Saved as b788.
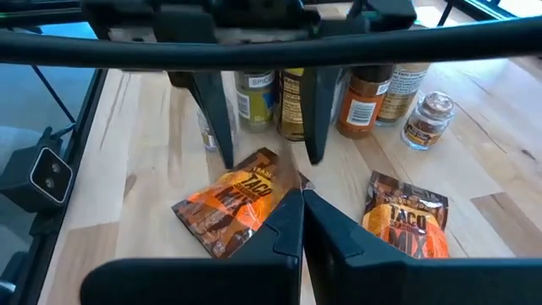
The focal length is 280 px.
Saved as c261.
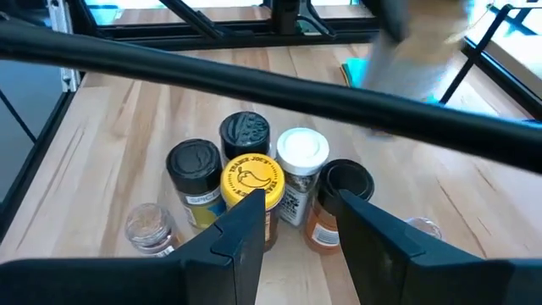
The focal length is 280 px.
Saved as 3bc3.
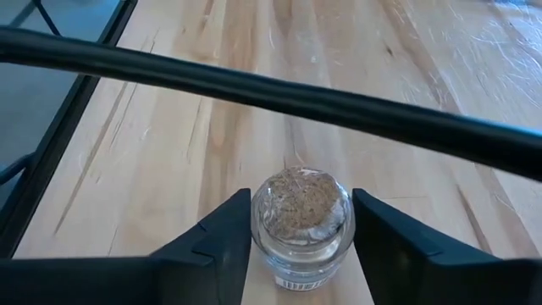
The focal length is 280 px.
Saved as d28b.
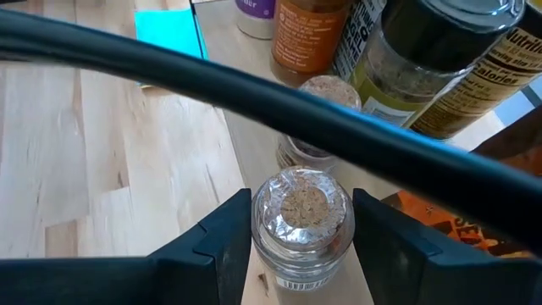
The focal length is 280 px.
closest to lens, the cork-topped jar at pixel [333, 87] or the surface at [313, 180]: surface at [313, 180]
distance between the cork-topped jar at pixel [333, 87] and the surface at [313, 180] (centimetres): 5.0
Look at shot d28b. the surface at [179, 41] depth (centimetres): 38.4
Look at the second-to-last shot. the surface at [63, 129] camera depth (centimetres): 19.4
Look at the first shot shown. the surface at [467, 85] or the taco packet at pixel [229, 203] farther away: surface at [467, 85]
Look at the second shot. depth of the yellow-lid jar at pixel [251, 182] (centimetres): 20.6
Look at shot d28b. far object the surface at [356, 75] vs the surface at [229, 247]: surface at [356, 75]
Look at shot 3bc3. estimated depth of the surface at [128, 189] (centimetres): 16.6
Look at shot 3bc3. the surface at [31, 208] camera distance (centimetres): 16.1
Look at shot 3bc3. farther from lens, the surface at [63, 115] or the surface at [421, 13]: surface at [421, 13]
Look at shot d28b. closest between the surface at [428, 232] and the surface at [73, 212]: surface at [428, 232]
